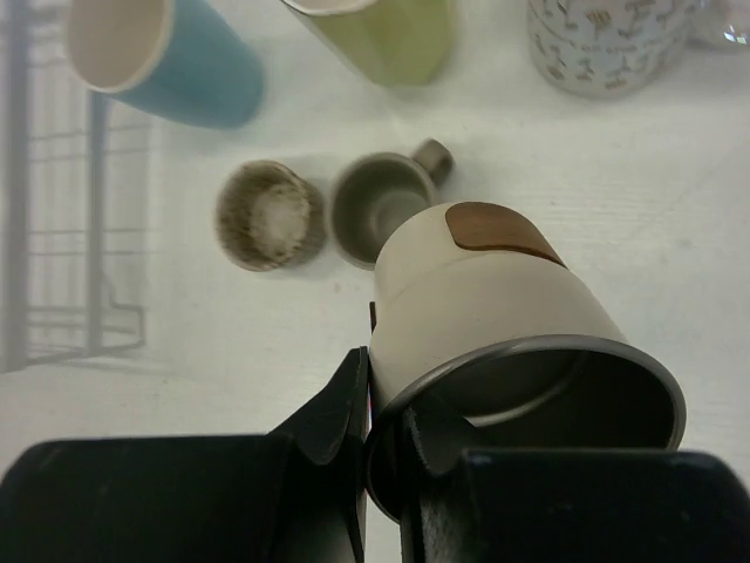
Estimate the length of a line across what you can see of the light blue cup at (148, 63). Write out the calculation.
True span ≈ 11.6 cm
Endpoints: (72, 63), (259, 63)
Span in pixels = 259 − 72 = 187 px
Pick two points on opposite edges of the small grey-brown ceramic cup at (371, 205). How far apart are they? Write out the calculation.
True span ≈ 8.1 cm
Endpoints: (335, 244), (434, 141)
Span in pixels = √((434 − 335)² + (244 − 141)²) = 143 px
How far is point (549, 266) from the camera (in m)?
0.122
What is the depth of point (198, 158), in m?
0.362
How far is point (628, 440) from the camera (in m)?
0.132
